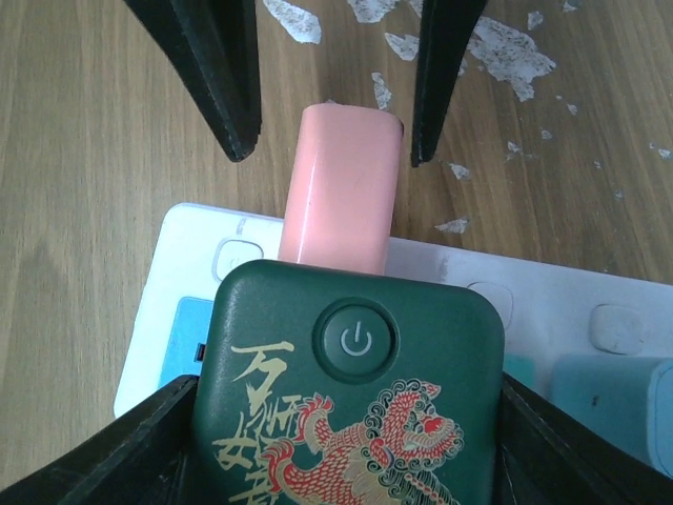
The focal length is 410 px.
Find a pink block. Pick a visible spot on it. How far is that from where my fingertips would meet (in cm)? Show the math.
Where the fingertips would meet: at (340, 395), depth ≈ 9.6 cm
Pink block: at (347, 160), depth ≈ 9.9 cm
Ahead = object depth − fingertip depth = 9.9 − 9.6 = 0.3 cm
Right of the fingertips ≈ 0.2 cm
Down from the fingertips ≈ -5.6 cm
Distance = √(ahead² + right² + down²) = √(0.3² + 0.2² + (-5.6)²) = 5.6 cm
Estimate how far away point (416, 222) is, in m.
0.171
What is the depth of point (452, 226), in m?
0.171
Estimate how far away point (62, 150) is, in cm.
18.2
